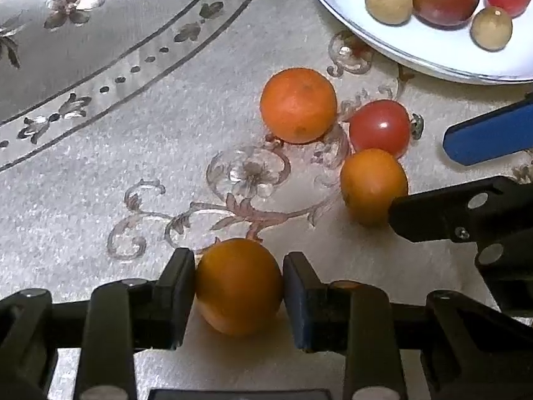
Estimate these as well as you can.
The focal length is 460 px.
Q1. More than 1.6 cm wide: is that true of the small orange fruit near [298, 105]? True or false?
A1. True

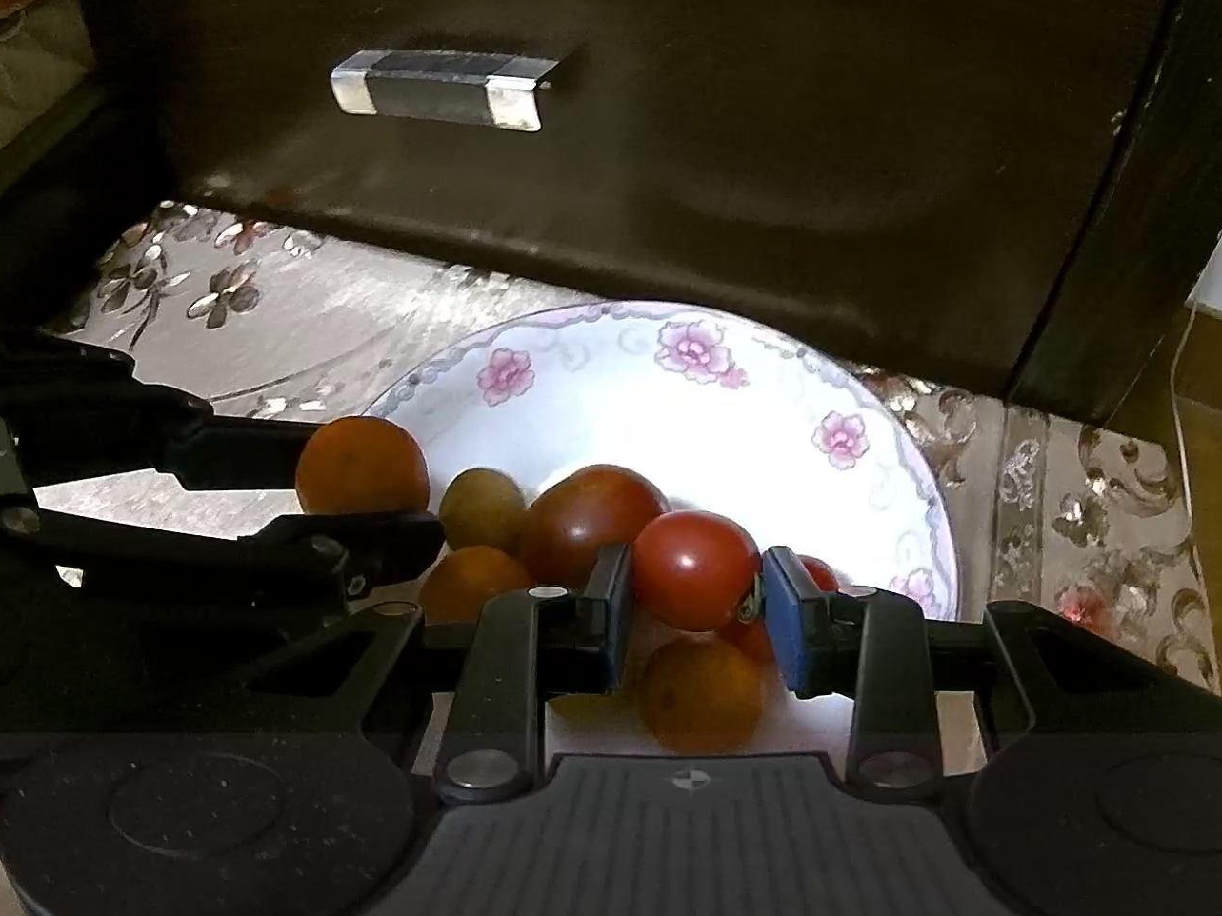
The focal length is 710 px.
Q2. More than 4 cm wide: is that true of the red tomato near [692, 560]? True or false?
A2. False

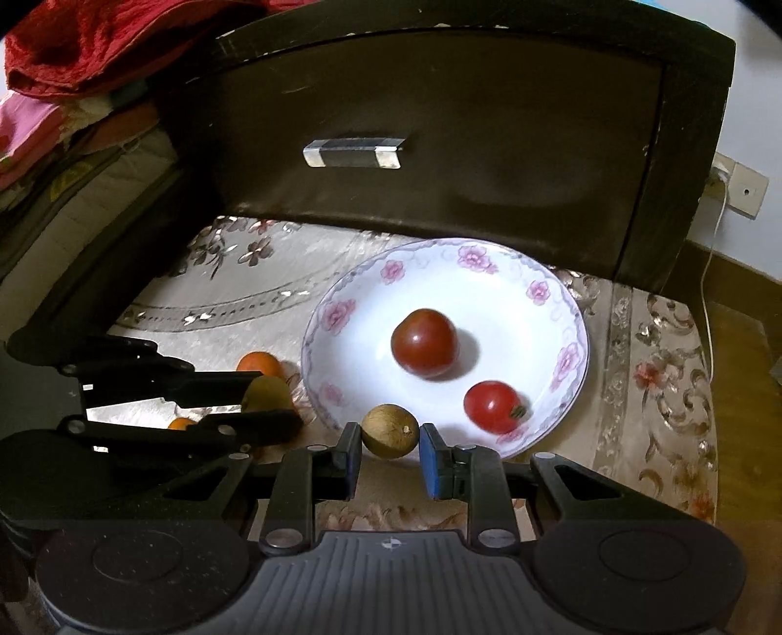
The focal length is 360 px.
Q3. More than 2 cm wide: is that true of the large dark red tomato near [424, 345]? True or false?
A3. True

